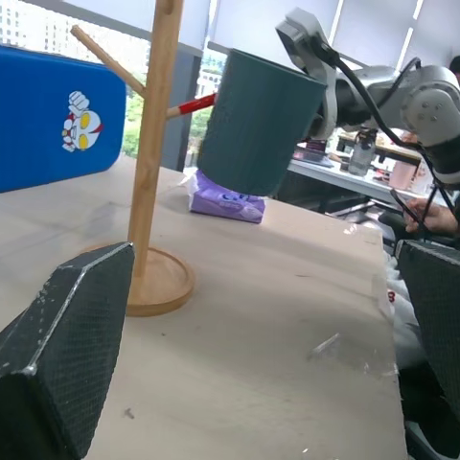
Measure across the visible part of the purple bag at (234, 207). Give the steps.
True size ≈ 12.4 cm
Edge pixels: (188, 188), (262, 219)
Size in the image = √((262 - 188)² + (219 - 188)²) = 80 px
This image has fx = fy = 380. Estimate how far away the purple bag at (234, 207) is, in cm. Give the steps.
Depth = focal length × true size / size in the image = 380 × 12.4 / 80 = 58.9 cm
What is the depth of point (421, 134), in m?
0.386
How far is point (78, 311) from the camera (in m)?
0.067
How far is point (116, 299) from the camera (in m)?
0.087
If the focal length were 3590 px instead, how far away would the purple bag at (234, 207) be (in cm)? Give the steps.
Depth = focal length × true size / size in the image = 3590 × 12.4 / 80 = 556.5 cm
